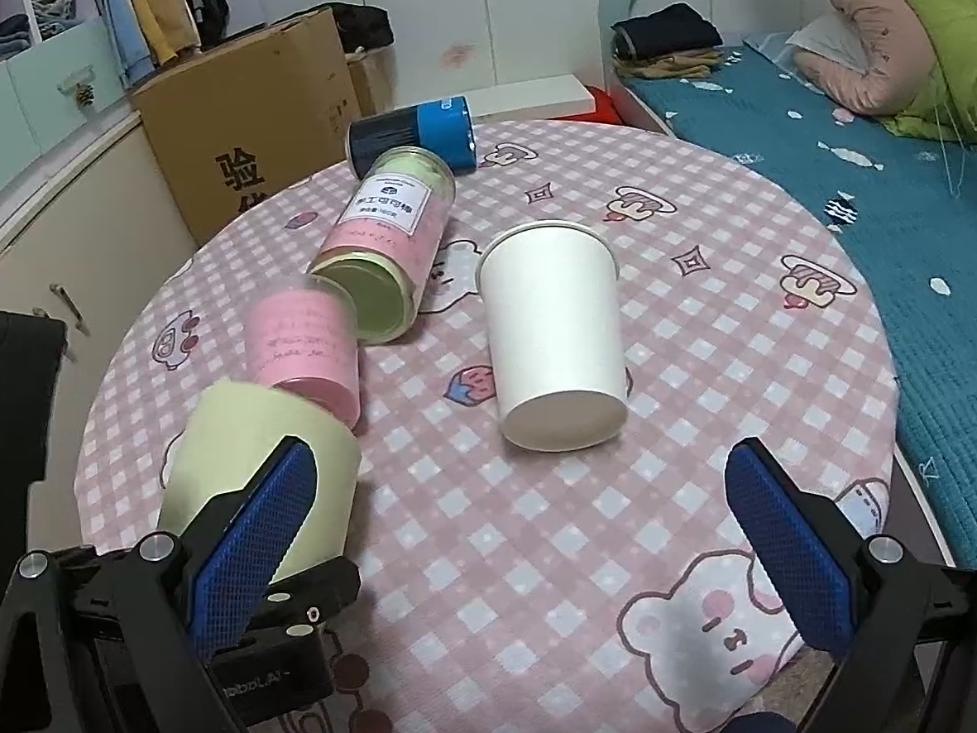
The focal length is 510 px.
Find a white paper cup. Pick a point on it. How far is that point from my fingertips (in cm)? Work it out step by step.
Where the fingertips would meet: at (522, 439), depth ≈ 12.9 cm
White paper cup: at (548, 278), depth ≈ 22.3 cm
Ahead = object depth - fingertip depth = 22.3 - 12.9 = 9.4 cm
Right of the fingertips ≈ 1.2 cm
Down from the fingertips ≈ -4.5 cm
Total distance = √(ahead² + right² + down²) = √(9.4² + 1.2² + (-4.5)²) = 10.5 cm
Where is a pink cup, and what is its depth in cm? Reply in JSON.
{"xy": [304, 323], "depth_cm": 23.6}
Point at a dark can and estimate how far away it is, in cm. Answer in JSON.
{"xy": [437, 125], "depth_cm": 41.7}
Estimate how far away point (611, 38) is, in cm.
155.3
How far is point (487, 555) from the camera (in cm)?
19.1
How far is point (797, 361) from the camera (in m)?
0.239
